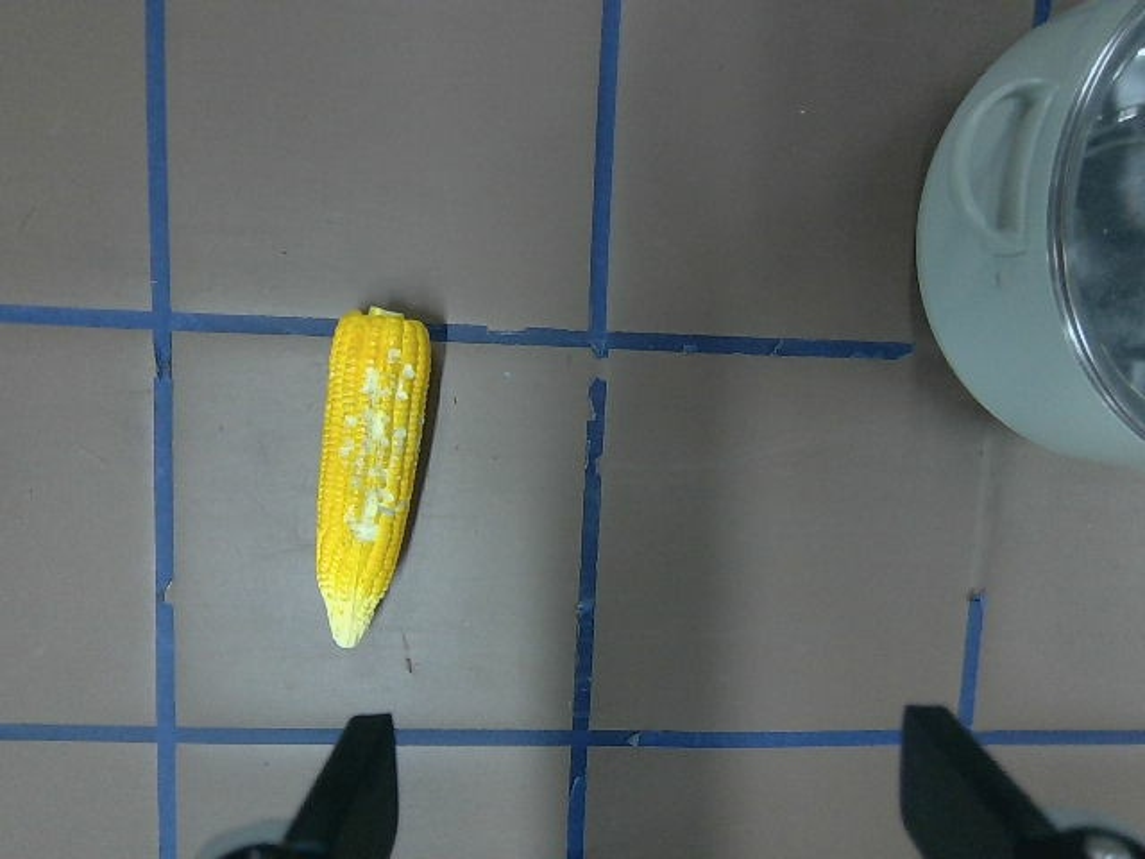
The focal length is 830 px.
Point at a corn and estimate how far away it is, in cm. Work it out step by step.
Pixel: (380, 353)
Endpoints: (353, 644), (384, 311)
Size in the image = √((384 − 353)² + (644 − 311)²) = 334 px
Physical size ≈ 18.3 cm
Distance from the camera = focal length × physical size ÷ size in the image = 830 × 18.3 ÷ 334 = 45.5 cm
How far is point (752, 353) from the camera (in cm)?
47.7
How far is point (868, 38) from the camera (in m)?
0.460
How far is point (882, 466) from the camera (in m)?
0.491
